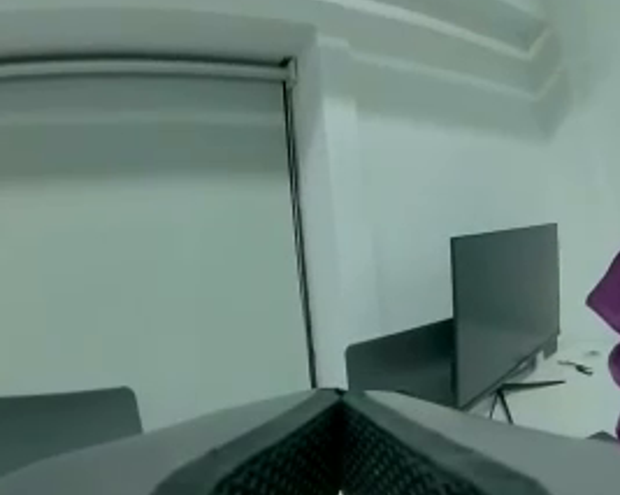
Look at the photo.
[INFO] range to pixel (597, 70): 98.8 centimetres
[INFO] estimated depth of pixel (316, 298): 93.8 centimetres
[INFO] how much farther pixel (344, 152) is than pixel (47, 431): 30.4 centimetres
